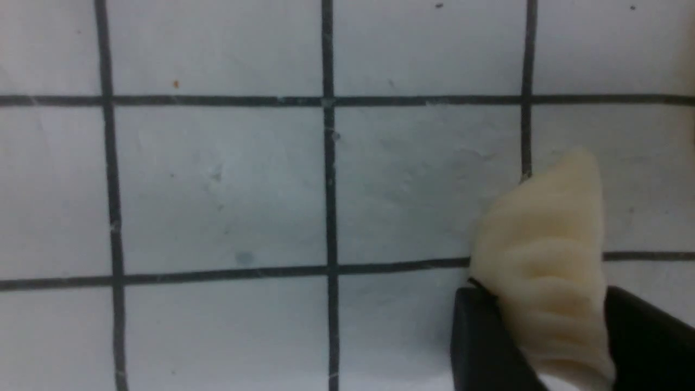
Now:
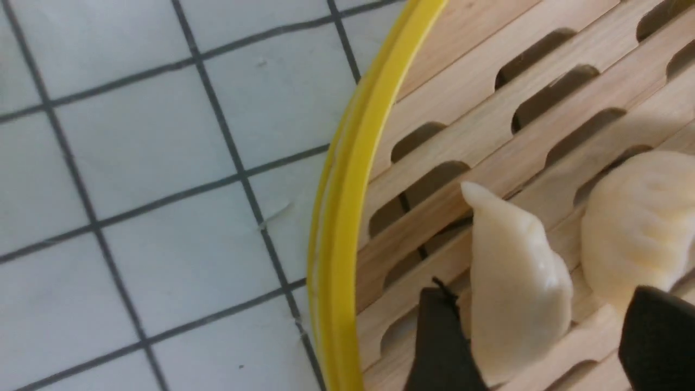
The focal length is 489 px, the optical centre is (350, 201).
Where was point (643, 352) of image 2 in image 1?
on the gripper
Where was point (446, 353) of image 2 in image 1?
on the gripper
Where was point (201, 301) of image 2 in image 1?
out of view
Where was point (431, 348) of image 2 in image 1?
on the gripper
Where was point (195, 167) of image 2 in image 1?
out of view
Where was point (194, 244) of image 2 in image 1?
out of view
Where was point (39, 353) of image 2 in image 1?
out of view
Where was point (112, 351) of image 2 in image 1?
out of view
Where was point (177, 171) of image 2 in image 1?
out of view
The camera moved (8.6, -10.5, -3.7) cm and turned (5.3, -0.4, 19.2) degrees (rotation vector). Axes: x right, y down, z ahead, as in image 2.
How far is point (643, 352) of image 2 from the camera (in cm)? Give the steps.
In image 1: it moves with the camera, so can't triangulate
Depth by eye ≈ 11.1 cm
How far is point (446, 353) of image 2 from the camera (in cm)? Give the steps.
In image 1: it moves with the camera, so can't triangulate
Depth by eye ≈ 8.4 cm
